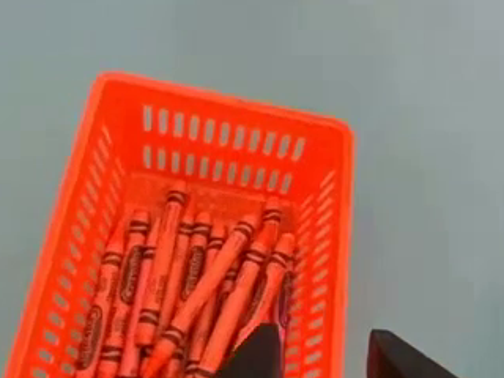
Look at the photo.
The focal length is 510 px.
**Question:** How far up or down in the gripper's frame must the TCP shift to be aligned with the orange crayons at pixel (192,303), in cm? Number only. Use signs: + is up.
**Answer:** -4.0

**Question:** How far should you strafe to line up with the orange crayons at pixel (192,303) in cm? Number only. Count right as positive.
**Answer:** -5.0

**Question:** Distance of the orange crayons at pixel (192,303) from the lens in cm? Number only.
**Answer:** 22.9

